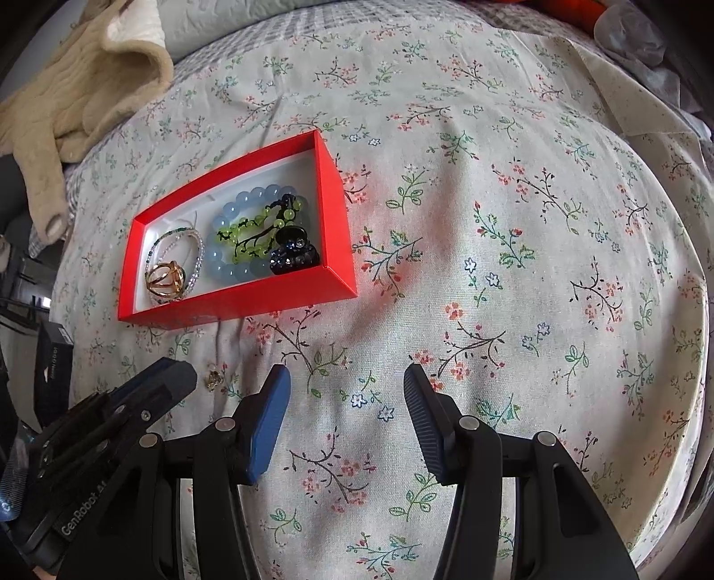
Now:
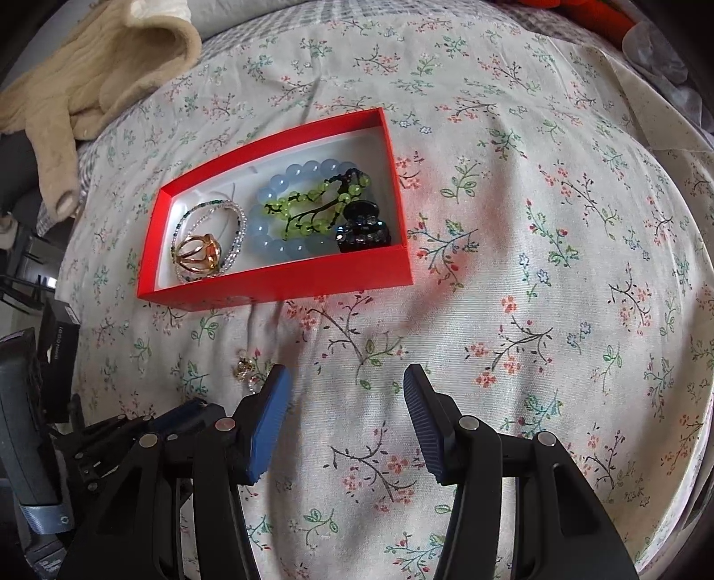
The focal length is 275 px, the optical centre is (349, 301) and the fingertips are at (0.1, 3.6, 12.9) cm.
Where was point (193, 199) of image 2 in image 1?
[162, 227]
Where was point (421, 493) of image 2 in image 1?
[374, 495]
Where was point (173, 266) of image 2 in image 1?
[147, 291]
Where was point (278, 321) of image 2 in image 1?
[240, 337]
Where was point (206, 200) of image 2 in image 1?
[173, 228]
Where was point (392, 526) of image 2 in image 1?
[349, 526]
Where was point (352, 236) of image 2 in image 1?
[284, 259]
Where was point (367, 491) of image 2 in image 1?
[325, 492]
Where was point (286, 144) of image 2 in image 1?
[237, 172]
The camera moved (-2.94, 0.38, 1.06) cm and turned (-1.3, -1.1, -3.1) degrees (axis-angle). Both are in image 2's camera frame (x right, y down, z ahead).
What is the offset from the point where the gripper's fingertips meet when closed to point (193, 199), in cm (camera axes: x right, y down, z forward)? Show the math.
In image 1: (162, 227)
Lens distortion: too large to triangulate
Estimated depth ≈ 18.0 cm
Right of the camera ≈ -12.3 cm
Down from the camera ≈ -8.1 cm
Offset = (right, down, depth) − fingertips = (-12.3, -8.1, 18.0) − (0.1, 3.6, 12.9) = (-12.4, -11.7, 5.1) cm
Would the fingertips close on that exact spot? no
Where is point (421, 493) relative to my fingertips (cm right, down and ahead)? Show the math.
In image 1: (374, 495)
Lens distortion: too large to triangulate
Estimated depth ≈ 12.3 cm
Right of the camera ≈ 4.1 cm
Down from the camera ≈ 10.8 cm
Offset = (right, down, depth) − fingertips = (4.1, 10.8, 12.3) − (0.1, 3.6, 12.9) = (4.0, 7.2, -0.6) cm
Would the fingertips close on that exact spot? no
